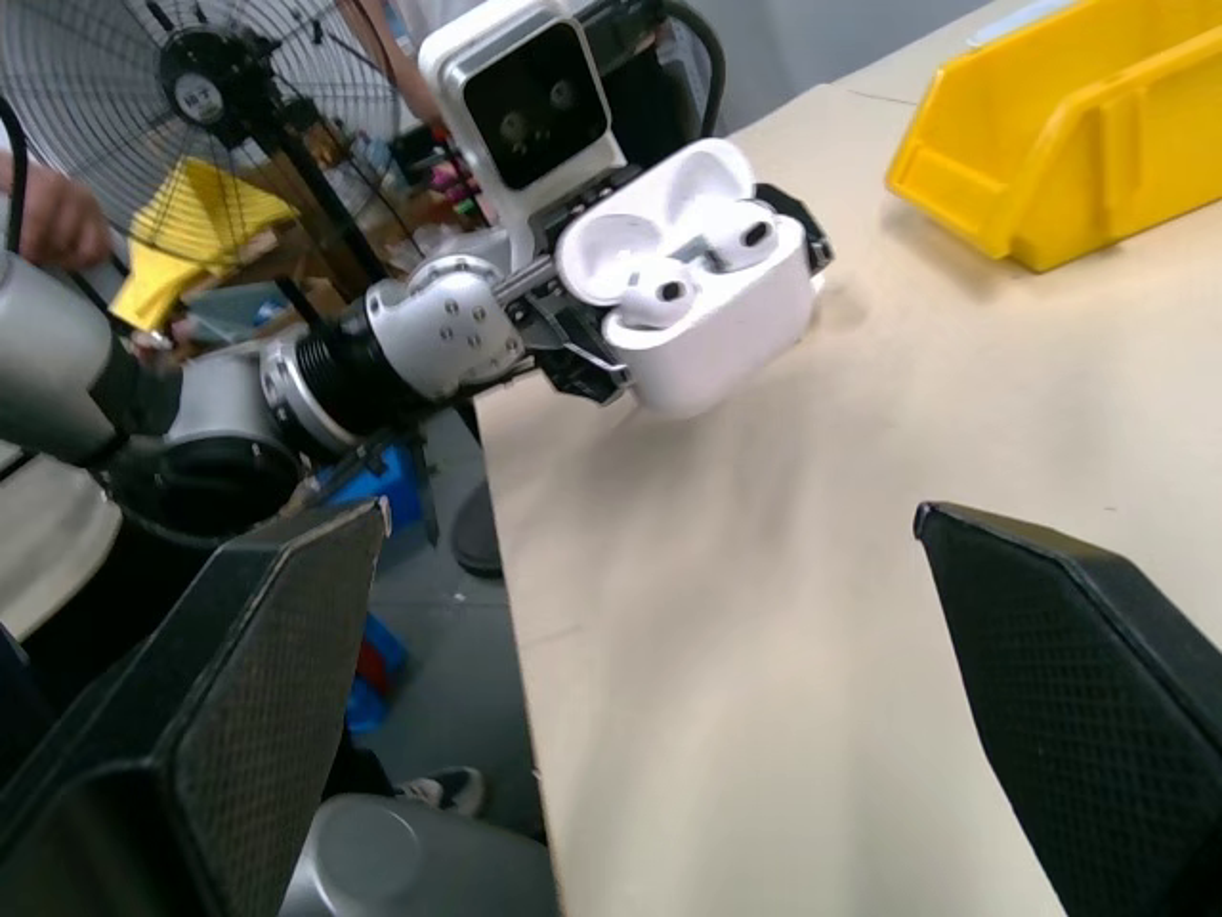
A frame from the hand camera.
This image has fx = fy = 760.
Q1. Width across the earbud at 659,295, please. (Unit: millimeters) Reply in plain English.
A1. The true width of the earbud at 659,295 is 15mm.

